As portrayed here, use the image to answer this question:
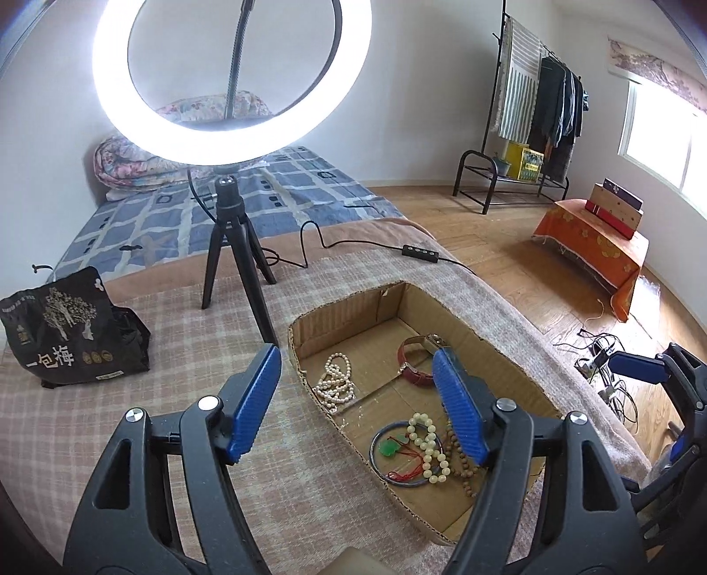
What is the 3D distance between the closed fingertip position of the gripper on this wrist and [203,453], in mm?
89

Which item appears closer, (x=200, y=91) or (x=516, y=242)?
(x=200, y=91)

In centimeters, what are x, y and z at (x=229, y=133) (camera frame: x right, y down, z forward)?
(-11.1, -12.8, 19.8)

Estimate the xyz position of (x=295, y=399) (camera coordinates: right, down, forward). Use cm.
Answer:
(-6.1, 12.6, 26.0)

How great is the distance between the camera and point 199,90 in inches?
38.15

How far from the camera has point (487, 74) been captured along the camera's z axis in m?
1.539

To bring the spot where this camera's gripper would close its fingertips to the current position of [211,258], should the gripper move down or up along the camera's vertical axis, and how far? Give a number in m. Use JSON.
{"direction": "up", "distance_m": 0.060}

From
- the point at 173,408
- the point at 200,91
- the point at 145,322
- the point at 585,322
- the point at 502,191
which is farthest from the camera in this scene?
the point at 502,191

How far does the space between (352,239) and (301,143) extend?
3.905ft

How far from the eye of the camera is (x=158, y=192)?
2.499 ft

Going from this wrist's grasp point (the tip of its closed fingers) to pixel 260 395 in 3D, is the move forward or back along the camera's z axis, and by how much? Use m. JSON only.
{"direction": "back", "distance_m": 0.044}

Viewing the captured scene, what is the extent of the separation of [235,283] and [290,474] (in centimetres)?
29.6

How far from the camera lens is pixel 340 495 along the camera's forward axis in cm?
18.3

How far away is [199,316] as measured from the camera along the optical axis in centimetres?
33.7

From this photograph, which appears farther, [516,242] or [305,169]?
[516,242]

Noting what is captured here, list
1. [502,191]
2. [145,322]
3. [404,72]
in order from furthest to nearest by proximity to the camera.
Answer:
[502,191], [404,72], [145,322]

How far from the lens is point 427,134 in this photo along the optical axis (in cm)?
172.1

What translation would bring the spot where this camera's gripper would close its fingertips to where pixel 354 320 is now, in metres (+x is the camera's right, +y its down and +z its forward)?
(0.001, 0.015, 0.192)

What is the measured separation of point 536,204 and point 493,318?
247.8cm

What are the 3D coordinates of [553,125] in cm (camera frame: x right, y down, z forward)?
(151.2, -116.3, 140.3)

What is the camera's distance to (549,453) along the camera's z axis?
54 mm

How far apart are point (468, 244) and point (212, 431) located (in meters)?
1.390

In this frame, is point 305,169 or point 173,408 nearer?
point 173,408

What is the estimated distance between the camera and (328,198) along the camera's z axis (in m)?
0.749

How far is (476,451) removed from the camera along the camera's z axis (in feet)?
0.201

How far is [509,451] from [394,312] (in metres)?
0.307

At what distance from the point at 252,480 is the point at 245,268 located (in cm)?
22.0
